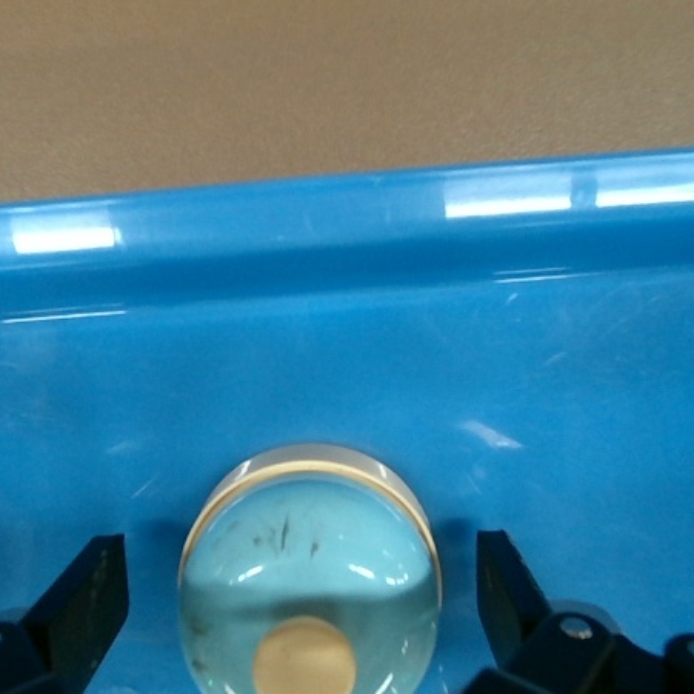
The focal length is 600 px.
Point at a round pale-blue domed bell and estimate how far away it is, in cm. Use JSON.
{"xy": [313, 574], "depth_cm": 12.3}
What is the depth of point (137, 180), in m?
0.15
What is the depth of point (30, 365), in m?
0.15
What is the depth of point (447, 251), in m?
0.13
